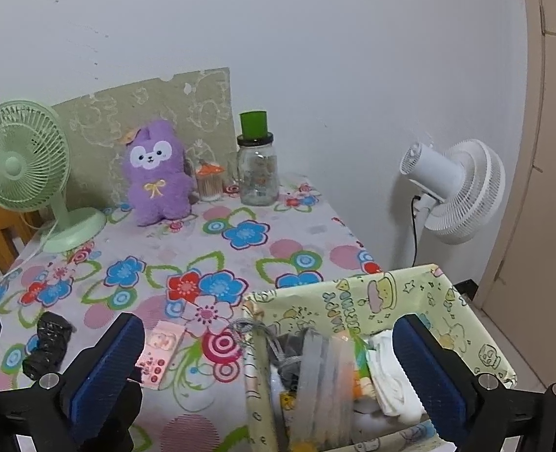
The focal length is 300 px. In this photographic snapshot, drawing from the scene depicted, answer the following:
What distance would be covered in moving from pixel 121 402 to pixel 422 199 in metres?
0.755

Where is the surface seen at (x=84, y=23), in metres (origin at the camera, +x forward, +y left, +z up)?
(0.445, 0.418, 0.448)

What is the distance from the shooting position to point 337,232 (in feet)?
1.680

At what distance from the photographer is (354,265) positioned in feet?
1.425

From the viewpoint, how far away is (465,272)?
1164 mm

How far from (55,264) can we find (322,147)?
662mm

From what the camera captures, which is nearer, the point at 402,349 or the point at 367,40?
the point at 402,349

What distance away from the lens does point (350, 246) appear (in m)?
0.476

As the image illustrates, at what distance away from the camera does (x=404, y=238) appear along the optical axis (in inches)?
37.54

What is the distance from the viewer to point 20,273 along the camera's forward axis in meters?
0.433

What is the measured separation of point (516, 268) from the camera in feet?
3.075

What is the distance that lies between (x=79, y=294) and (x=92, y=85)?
17.93 inches

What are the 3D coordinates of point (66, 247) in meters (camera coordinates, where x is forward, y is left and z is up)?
(0.502, 0.431, -0.042)

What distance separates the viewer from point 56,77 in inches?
19.07

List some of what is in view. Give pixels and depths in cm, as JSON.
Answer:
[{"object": "fabric bin", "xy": [455, 315], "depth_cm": 22.8}, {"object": "patterned board", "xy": [172, 101], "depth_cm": 59.8}, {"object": "table", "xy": [196, 384], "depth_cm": 27.5}, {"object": "small orange-lidded jar", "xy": [208, 181], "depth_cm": 62.2}]

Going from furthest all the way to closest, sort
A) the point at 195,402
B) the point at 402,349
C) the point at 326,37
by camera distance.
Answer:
the point at 326,37
the point at 195,402
the point at 402,349

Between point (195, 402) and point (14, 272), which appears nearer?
point (195, 402)

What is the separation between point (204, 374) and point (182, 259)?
0.222m
